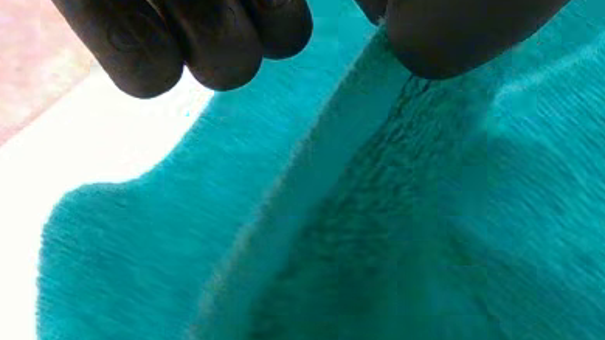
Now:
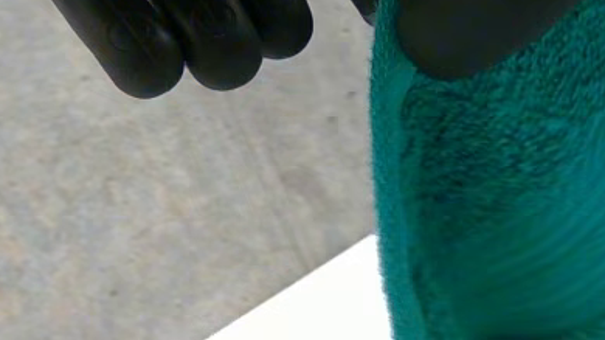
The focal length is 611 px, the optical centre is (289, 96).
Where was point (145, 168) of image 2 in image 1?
out of view
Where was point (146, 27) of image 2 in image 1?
moved
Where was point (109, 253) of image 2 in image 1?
out of view
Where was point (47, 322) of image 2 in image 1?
out of view
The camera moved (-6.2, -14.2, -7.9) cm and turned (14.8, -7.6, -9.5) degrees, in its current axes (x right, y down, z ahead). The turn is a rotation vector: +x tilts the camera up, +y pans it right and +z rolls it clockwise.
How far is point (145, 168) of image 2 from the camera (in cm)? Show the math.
Match in image 1: out of view, so can't triangulate
Estimated depth: about 65.4 cm
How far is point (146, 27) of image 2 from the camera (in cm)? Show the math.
Match in image 1: it moved, so can't triangulate
Estimated depth: about 12.1 cm
